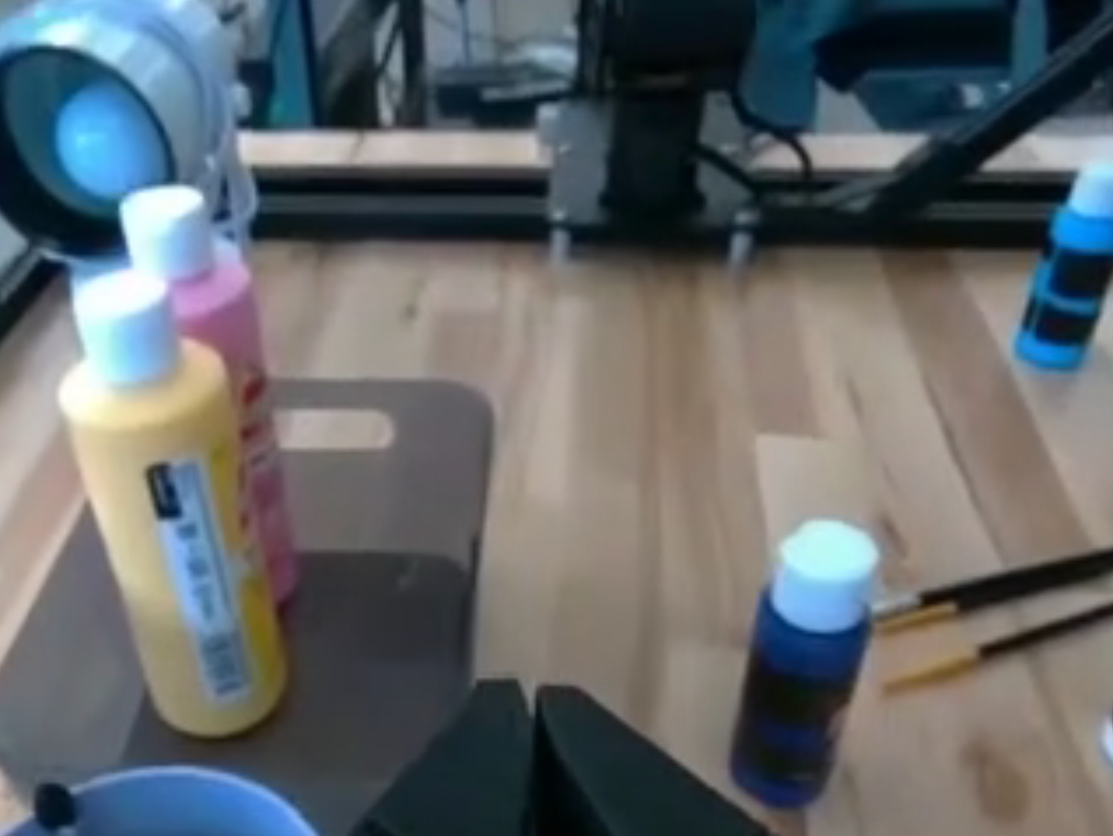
Input: Looking from the camera, should the label 'the paintbrush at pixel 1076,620 is on the left of the pink bottle at pixel 176,246' be rejected?
[a] yes [b] no
Output: [a] yes
Input: Compared with the yellow bottle at pixel 152,421, which side edge of the frame is the paintbrush closer to, right or left?
[a] left [b] right
Output: [b] right
Input: To centre the yellow bottle at pixel 152,421 in the photo, should the yellow bottle at pixel 152,421 be slid left or right, as seen from the camera?
[a] right [b] left
Output: [a] right
Input: Measured horizontally, which side edge of the photo is a shorter distance from the pink bottle at pixel 176,246: right or left?
[a] left [b] right
Output: [a] left
